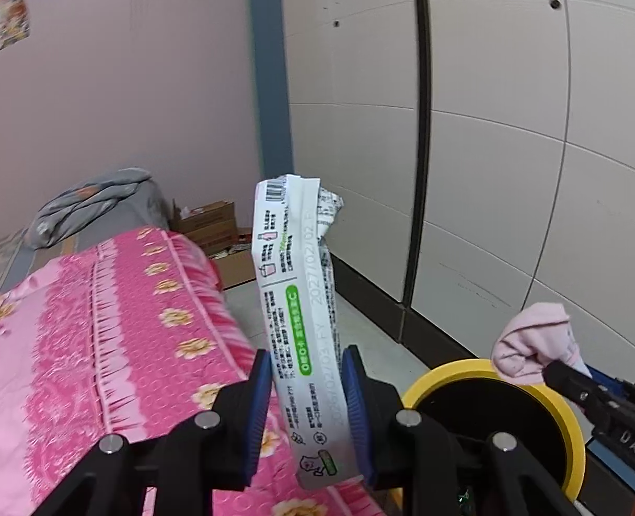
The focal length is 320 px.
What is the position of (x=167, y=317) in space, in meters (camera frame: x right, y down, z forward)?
(-0.228, 0.088, 0.444)

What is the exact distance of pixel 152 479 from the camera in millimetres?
58

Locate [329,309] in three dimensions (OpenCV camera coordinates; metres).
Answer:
(0.004, 0.019, 0.116)

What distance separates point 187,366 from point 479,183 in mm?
708

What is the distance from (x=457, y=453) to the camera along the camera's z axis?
66mm

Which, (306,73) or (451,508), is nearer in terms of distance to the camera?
(451,508)

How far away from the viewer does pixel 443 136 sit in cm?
72.8

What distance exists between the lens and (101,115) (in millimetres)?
1194

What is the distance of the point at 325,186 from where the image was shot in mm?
1275

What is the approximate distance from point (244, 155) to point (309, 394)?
5.741 feet

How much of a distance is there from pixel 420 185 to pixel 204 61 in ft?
4.21

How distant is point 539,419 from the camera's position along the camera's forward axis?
1.099 feet

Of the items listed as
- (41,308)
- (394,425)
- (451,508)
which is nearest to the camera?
(451,508)

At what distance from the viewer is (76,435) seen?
0.25 meters

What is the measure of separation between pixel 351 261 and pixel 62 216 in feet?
3.74

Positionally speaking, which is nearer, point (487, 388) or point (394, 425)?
point (394, 425)

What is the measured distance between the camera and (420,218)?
35.03 inches

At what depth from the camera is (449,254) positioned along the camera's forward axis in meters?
0.83

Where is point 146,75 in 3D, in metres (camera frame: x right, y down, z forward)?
(-0.825, -0.922, 1.233)

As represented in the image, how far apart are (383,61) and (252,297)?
44.06 inches

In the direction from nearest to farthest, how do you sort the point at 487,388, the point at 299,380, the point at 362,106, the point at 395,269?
the point at 299,380 < the point at 487,388 < the point at 362,106 < the point at 395,269

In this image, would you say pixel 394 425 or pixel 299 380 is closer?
pixel 394 425

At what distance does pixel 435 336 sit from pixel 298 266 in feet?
3.19
